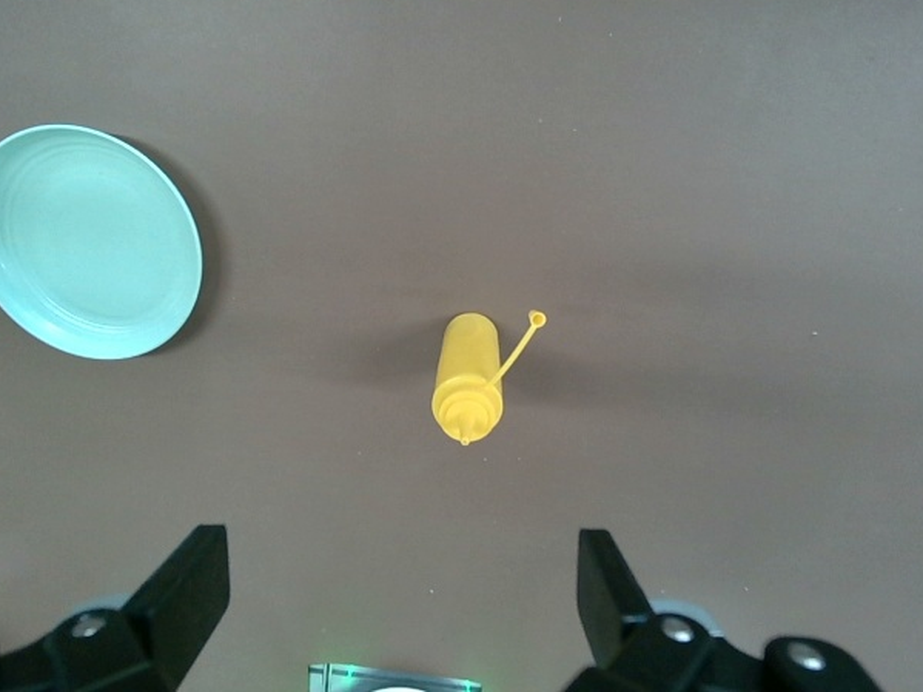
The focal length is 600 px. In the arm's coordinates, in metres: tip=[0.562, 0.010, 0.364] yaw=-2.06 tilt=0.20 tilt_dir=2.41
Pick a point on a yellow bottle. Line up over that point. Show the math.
Yellow bottle: pixel (466, 403)
Where the gripper would land: (450, 265)
Gap right in the picture ≈ 0.014 m
Gap up in the picture ≈ -0.057 m
Picture right, in the arm's axes = (cos(yaw), sin(yaw)) = (cos(-2.06), sin(-2.06)) = (-0.470, -0.883)
Picture up, in the arm's axes = (-sin(yaw), cos(yaw)) = (0.883, -0.470)
Move = gap right * picture right + gap up * picture up = 0.014 * (-0.470, -0.883) + (-0.057) * (0.883, -0.470) = (-0.057, 0.014) m
Goal = tip + move = (0.562, 0.010) + (-0.057, 0.014) = (0.505, 0.024) m
Length of the move = sqrt((-0.057)^2 + 0.014^2) = 0.059 m
Lined up before moving (within 0.02 m)? 0.059 >= 0.02, so no
